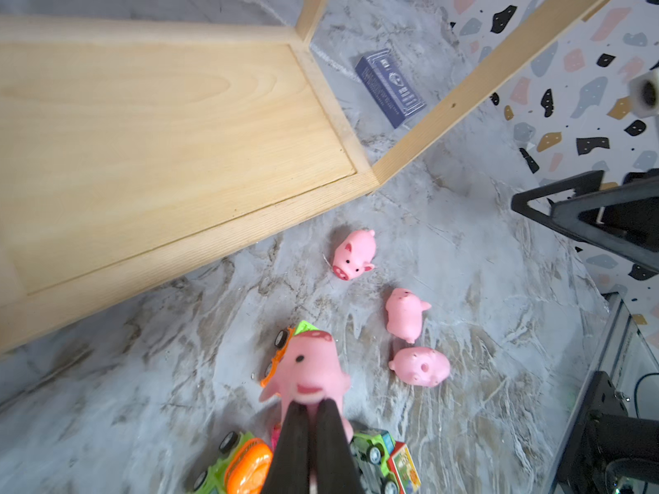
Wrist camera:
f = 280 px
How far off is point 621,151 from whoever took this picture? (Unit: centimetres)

Roughly 50.0 centimetres.

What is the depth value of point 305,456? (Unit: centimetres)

Maybe 6.8 centimetres.

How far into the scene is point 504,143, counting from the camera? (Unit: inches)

20.3 inches.

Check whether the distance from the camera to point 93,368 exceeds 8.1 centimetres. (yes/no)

Yes.

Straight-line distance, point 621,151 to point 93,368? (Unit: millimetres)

I get 743 millimetres.

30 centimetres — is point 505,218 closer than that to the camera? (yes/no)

No.

